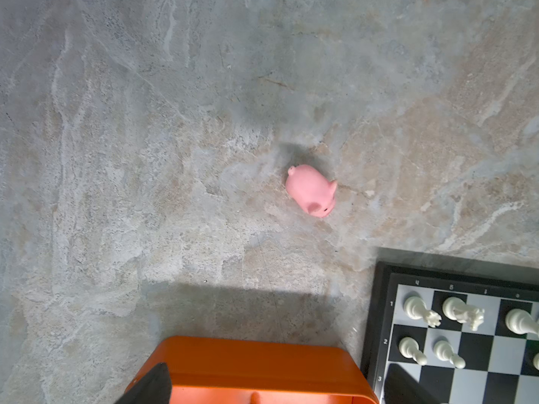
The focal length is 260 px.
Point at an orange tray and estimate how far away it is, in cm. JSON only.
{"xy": [310, 390], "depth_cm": 17.6}
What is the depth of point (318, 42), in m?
0.219
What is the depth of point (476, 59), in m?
0.230
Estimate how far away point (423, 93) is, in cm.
22.8
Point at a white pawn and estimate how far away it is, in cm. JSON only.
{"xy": [444, 352], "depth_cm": 21.8}
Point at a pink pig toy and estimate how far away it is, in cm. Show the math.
Location: (310, 190)
Edge pixels: (287, 177), (335, 204)
Apparent size = √((335 - 287)² + (204 - 177)²) = 55 px
Physical size ≈ 4.3 cm
Depth = focal length · physical size / apparent size = 260 · 4.3 / 55 = 20.3 cm
